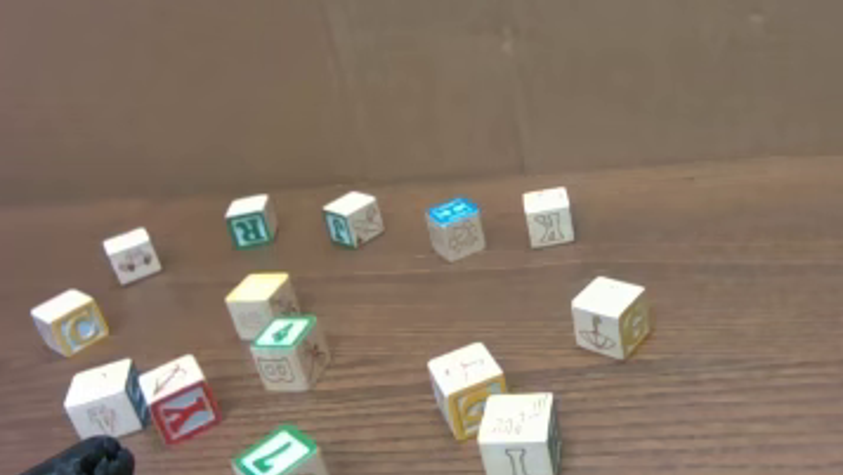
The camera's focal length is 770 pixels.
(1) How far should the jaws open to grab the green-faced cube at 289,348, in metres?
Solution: Approx. 0.04 metres.
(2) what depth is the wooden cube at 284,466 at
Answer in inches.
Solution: Approx. 13 inches.
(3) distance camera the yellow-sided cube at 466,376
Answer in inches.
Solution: Approx. 15 inches.
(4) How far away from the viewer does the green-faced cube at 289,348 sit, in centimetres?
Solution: Approx. 42 centimetres.
